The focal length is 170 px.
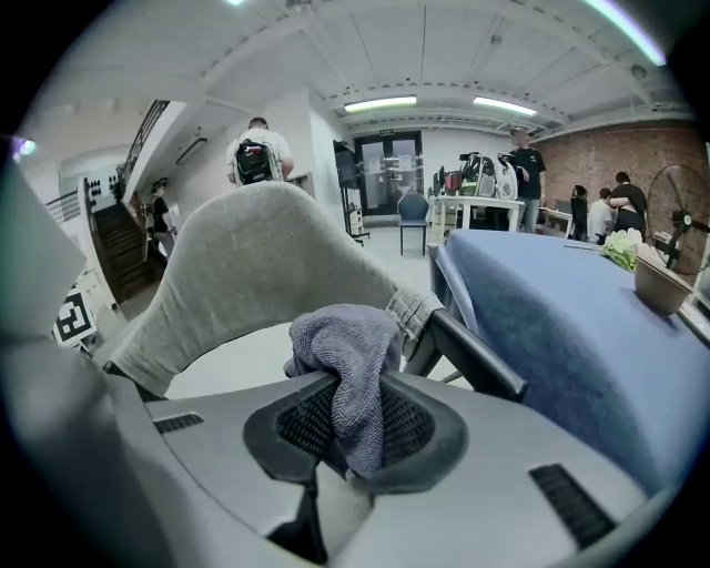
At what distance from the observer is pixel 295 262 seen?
11.23 inches

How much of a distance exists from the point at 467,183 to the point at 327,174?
245.4 cm

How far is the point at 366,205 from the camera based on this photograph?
16.337 ft

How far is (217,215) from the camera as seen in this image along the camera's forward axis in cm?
24.3

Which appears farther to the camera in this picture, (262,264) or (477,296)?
(262,264)

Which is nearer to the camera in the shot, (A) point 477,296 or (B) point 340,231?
(A) point 477,296

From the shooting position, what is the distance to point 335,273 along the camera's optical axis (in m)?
0.274

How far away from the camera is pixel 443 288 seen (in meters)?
0.352

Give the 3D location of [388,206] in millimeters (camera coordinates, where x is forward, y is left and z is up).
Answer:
(4810, -915, 2478)

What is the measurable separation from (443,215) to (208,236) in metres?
2.901

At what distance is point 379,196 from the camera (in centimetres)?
475.1

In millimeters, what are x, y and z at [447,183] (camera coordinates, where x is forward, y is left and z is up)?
(1799, -1127, 1329)

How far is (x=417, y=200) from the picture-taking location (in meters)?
2.262

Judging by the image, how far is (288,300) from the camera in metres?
0.312

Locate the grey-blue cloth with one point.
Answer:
(346, 347)

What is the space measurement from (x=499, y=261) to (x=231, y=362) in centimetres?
140.5

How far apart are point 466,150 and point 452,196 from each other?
11.839 ft

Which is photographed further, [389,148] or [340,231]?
[389,148]
